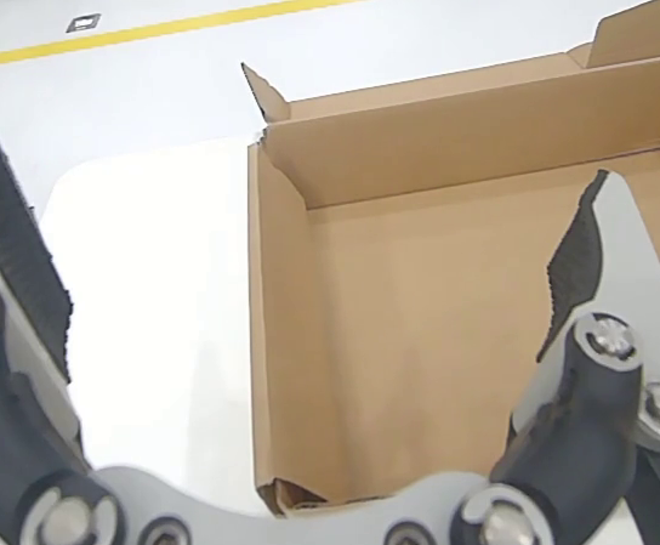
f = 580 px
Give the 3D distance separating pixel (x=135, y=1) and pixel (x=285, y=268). 89.5 in
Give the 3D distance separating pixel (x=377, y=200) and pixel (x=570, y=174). 5.2 in
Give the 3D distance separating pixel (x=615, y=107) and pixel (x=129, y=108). 64.4 in
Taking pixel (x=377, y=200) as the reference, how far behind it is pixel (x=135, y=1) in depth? 69.1 in
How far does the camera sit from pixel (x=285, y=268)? 12.9 in
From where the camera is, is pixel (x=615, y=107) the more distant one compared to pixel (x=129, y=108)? no
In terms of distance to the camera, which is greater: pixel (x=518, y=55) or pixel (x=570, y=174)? pixel (x=518, y=55)
